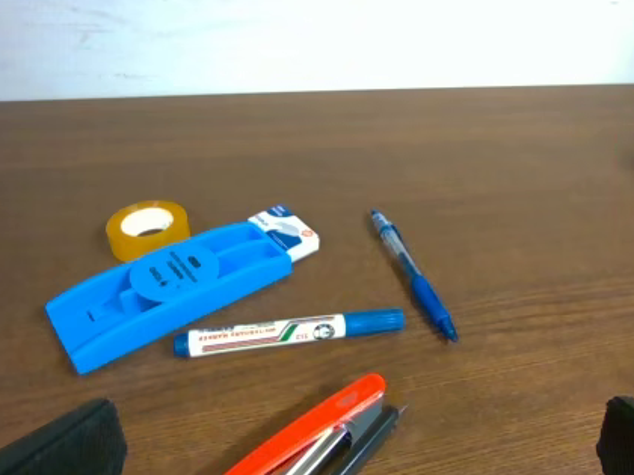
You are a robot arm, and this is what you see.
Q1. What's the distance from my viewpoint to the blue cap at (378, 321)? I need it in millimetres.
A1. 311 mm.

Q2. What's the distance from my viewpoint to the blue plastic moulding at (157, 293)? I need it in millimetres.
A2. 292 mm.

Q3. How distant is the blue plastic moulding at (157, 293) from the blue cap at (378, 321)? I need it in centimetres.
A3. 13.5 cm.

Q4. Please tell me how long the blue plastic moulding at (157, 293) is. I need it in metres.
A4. 0.172 m.

